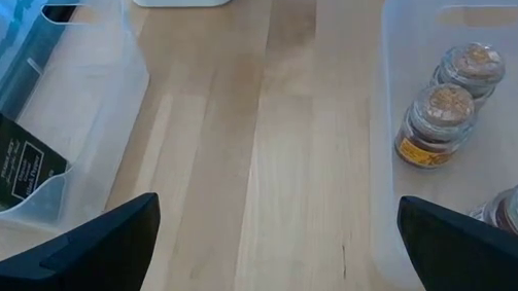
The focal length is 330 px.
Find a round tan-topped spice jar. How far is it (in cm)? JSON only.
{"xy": [439, 116], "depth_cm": 20.3}
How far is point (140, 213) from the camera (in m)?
0.090
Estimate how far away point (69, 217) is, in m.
0.239
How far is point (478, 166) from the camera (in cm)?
24.7
